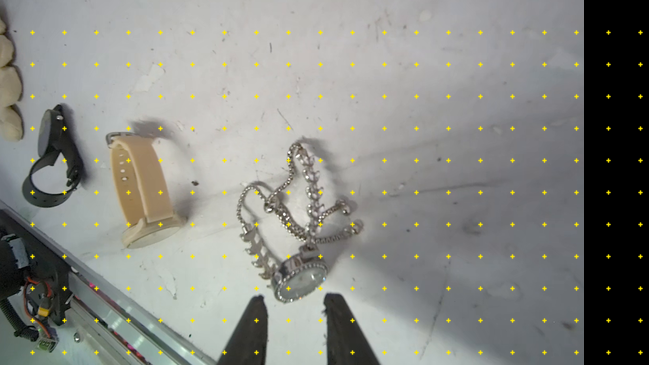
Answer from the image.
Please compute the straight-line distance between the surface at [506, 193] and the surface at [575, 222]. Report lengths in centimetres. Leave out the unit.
1.9
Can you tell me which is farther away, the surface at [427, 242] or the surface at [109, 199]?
surface at [109, 199]
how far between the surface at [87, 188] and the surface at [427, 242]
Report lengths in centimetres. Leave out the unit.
27.0
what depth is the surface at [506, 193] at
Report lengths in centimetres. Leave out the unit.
9.1
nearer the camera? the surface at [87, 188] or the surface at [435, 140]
surface at [435, 140]
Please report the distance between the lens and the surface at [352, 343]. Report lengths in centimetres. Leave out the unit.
7.3
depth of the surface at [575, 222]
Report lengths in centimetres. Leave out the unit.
8.4
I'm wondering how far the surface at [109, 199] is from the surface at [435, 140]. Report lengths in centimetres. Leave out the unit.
24.1
